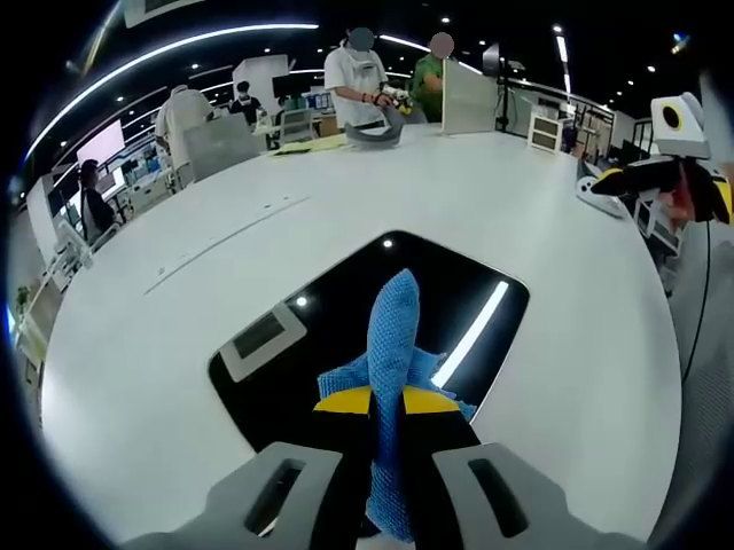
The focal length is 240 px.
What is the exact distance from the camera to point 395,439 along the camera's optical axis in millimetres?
86

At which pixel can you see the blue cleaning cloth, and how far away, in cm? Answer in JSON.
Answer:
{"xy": [397, 344], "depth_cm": 11.2}

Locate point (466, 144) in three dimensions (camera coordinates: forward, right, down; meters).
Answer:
(0.715, 0.300, -0.475)

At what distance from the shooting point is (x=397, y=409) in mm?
93

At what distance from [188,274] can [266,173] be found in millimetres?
392

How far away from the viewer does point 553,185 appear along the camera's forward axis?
1.425 feet

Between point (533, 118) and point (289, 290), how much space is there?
4.490 ft

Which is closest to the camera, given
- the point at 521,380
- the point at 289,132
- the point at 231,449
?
the point at 231,449

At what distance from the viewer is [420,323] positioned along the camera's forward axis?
166mm

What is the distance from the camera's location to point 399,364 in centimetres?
10.7

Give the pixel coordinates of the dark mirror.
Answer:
(343, 299)

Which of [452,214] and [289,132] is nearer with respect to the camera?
[452,214]

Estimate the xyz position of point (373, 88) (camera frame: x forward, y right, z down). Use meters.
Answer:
(1.125, -0.042, -1.158)

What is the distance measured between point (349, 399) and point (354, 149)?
0.70 metres

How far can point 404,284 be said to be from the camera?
129 mm

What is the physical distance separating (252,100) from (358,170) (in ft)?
13.41

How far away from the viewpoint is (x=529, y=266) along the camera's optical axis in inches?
8.51

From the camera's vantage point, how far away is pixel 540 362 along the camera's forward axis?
13.8 cm

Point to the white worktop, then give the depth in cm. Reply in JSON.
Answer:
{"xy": [229, 229], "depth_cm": 30.0}

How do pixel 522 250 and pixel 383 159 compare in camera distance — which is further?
pixel 383 159
